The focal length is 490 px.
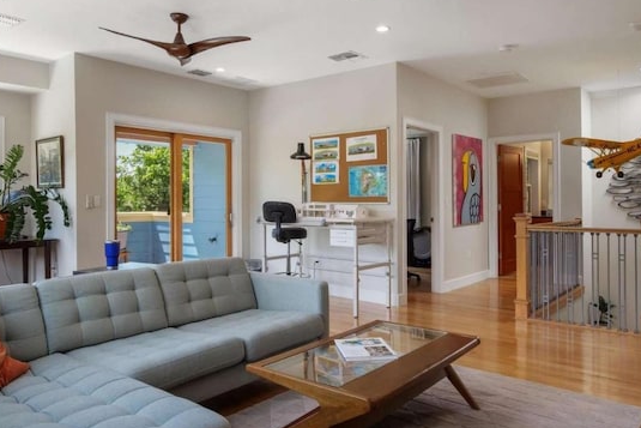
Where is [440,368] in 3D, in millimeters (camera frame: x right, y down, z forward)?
(582, 750, 2352)

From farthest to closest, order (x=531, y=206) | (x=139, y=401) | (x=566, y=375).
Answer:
(x=531, y=206) > (x=566, y=375) > (x=139, y=401)

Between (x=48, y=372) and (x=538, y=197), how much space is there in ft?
31.2

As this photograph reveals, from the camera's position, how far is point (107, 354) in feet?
8.27

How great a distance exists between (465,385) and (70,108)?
467cm

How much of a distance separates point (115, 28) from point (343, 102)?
8.73ft

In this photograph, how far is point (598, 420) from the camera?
2.59 meters

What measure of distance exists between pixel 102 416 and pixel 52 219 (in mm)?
4319

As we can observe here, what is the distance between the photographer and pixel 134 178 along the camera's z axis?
5.85m

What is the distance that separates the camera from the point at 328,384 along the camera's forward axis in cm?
201

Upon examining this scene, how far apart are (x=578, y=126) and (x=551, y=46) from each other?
2.12 meters

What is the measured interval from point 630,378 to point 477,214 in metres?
4.10

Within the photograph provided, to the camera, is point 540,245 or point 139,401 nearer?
point 139,401

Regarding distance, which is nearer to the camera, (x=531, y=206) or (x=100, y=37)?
(x=100, y=37)

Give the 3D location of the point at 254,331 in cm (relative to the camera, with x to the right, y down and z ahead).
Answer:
(-39, 70, 290)

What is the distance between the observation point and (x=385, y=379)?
2048 millimetres

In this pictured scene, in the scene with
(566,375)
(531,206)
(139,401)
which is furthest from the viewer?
(531,206)

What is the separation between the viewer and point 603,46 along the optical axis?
496cm

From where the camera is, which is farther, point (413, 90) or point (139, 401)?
point (413, 90)

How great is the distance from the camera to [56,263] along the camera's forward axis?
5.44 meters

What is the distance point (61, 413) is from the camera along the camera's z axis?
5.95 ft

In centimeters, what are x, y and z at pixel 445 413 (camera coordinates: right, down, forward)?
(69, 111, 269)

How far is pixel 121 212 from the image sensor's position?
224 inches
